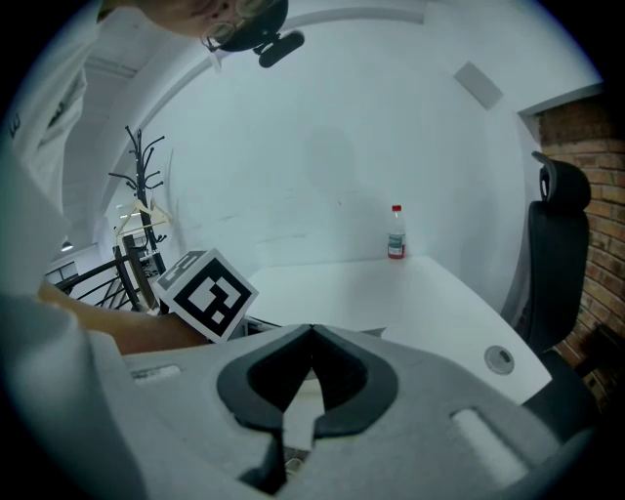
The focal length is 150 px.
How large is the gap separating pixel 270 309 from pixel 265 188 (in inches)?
20.25

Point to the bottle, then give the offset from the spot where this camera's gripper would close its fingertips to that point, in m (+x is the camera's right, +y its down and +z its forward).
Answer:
(395,231), offset (0.294, -0.108, 0.372)

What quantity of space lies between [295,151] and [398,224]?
50.6cm

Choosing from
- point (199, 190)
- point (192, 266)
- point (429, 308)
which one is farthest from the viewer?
point (199, 190)

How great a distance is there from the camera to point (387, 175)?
0.521 meters

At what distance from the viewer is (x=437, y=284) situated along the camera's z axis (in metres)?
0.357

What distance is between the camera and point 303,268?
0.649 metres

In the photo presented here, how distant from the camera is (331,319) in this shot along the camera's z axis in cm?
32.4

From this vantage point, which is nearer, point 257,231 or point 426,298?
point 426,298

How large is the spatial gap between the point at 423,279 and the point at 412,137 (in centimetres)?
56.2

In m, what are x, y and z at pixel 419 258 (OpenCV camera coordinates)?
(0.455, 0.046, 0.552)

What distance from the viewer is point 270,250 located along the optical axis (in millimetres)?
710

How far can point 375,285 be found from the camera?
429 mm

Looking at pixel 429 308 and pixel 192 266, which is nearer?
pixel 192 266

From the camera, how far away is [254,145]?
58.2cm

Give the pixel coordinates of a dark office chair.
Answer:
[552,244]

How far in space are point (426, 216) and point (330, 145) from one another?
49.6 centimetres

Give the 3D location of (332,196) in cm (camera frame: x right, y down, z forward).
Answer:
(7.9, -21.0, 58.8)

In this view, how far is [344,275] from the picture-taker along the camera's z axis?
52.3cm
